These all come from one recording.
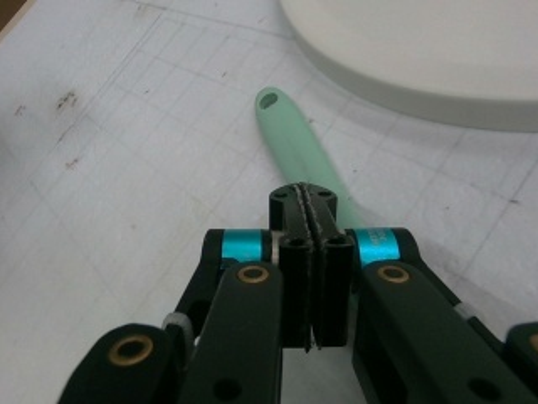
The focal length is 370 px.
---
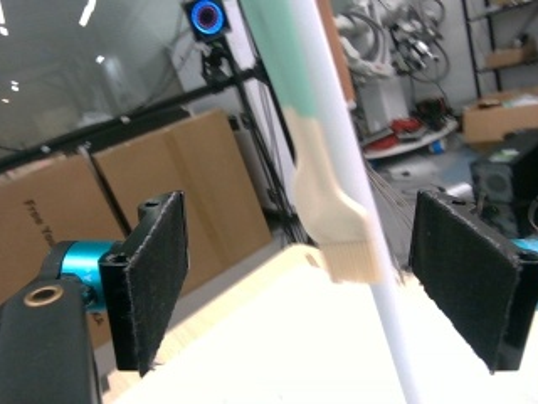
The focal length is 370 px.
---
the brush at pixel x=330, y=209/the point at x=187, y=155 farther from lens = The point at x=187, y=155
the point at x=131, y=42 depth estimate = 277.5 cm
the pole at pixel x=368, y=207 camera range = 22.2 cm
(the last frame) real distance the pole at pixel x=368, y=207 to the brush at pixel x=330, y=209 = 2.5 cm
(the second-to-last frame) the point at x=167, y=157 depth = 15.7 cm
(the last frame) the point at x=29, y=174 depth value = 168.5 cm
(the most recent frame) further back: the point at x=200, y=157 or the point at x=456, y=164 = The point at x=456, y=164
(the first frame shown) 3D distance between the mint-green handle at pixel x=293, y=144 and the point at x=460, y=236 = 5.9 cm
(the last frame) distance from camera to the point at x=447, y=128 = 289.9 cm
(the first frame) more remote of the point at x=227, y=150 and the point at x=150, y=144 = The point at x=150, y=144
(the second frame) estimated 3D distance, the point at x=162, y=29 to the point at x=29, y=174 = 174.2 cm
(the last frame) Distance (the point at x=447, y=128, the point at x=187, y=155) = 207.8 cm
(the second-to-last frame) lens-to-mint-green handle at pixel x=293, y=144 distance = 12.6 cm
